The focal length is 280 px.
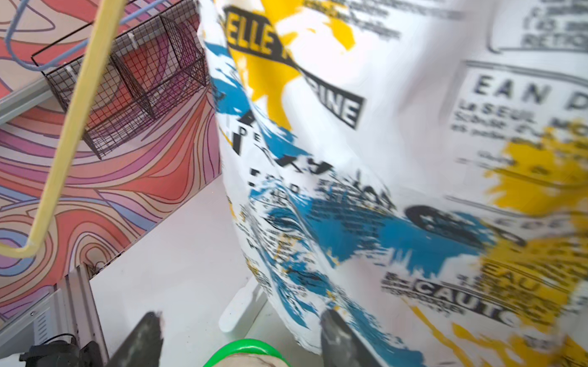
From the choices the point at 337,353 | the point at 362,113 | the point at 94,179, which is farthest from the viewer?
the point at 94,179

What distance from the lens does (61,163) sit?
0.568 feet

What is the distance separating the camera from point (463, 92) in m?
0.094

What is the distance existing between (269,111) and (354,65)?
0.054 metres

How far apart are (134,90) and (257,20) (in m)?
0.536

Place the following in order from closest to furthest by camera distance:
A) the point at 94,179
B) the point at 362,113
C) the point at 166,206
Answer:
the point at 362,113
the point at 94,179
the point at 166,206

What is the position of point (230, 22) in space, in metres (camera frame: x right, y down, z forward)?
(-0.031, -0.073, 0.130)

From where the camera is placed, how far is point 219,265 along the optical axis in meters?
0.562

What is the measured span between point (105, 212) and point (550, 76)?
0.745 meters

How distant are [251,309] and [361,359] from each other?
41.9cm

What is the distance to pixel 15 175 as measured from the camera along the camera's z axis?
45.3 cm

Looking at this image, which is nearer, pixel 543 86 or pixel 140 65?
pixel 543 86

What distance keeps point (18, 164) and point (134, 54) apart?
0.304 meters

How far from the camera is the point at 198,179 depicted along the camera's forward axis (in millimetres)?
771

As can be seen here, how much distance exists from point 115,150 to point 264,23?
0.601 meters

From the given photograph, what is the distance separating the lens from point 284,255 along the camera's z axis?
0.225 m

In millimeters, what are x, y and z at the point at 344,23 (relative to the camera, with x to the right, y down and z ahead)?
(17, -53, 102)

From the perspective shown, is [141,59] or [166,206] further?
[166,206]

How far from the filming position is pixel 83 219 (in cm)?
58.0

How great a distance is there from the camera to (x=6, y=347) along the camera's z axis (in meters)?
0.513

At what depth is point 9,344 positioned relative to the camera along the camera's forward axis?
51.5 centimetres

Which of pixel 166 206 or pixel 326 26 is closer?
pixel 326 26

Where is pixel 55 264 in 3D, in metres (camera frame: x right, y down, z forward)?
(-0.556, 0.180, 0.572)
